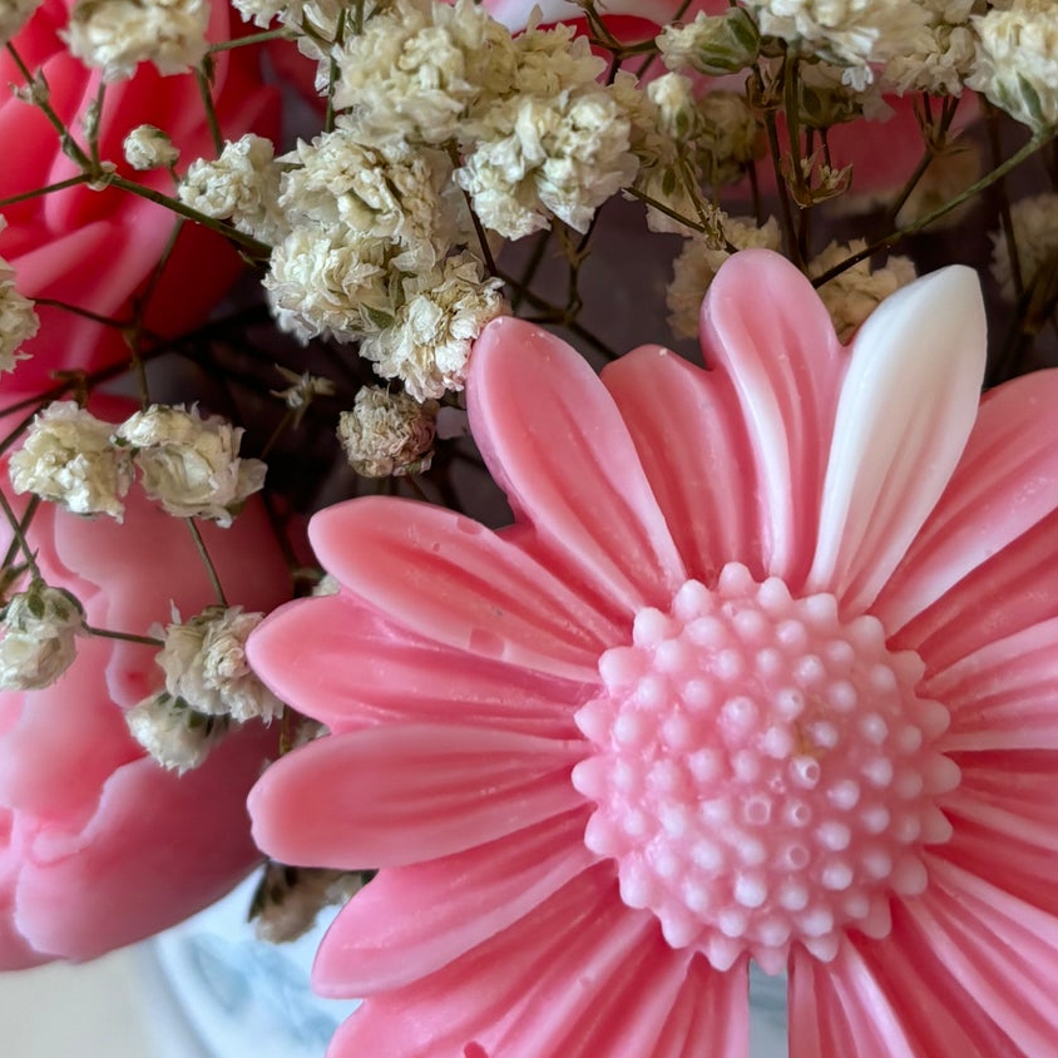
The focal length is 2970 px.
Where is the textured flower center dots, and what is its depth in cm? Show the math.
Position in the image: (762, 769)
Opposite edges: (695, 586), (830, 953)
Apparent size = √((830 − 695)² + (953 − 586)²) = 391 px
Actual size ≈ 2.3 cm
Depth = focal length × actual size / apparent size = 2970 × 2.3 / 391 = 17.5 cm
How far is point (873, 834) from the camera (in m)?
0.175
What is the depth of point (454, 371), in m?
0.171
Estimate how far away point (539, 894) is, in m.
0.177
